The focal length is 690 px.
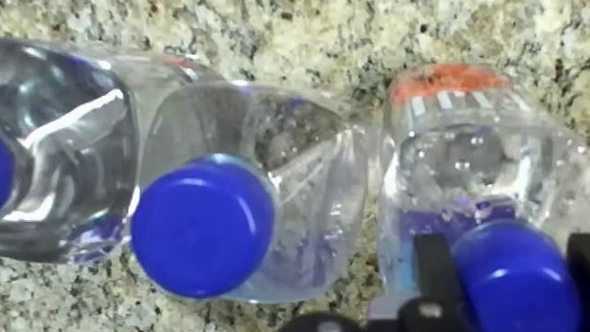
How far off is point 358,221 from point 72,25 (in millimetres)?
196

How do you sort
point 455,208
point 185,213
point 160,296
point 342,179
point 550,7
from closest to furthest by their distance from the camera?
1. point 185,213
2. point 455,208
3. point 342,179
4. point 550,7
5. point 160,296

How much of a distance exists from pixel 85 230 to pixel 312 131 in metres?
0.07

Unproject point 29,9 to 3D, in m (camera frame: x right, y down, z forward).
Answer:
(-0.120, -0.071, 0.346)

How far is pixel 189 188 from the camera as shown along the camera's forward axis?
0.15 meters

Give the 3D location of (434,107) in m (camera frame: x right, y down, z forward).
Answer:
(0.042, -0.017, 0.205)

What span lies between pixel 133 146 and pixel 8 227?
3.9 cm

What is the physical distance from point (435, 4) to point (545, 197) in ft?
0.54

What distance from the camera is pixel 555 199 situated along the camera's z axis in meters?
0.17

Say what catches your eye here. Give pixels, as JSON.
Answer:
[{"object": "clear water bottle", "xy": [473, 157]}]

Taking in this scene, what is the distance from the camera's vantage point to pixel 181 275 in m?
0.15

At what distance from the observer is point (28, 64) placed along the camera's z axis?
7.85 inches

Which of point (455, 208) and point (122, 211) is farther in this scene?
point (122, 211)

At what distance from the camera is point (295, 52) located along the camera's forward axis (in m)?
0.33

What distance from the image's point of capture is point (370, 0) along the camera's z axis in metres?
0.32

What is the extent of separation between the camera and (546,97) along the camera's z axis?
0.31 metres

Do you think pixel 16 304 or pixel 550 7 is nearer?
pixel 550 7

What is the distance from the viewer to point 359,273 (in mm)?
337
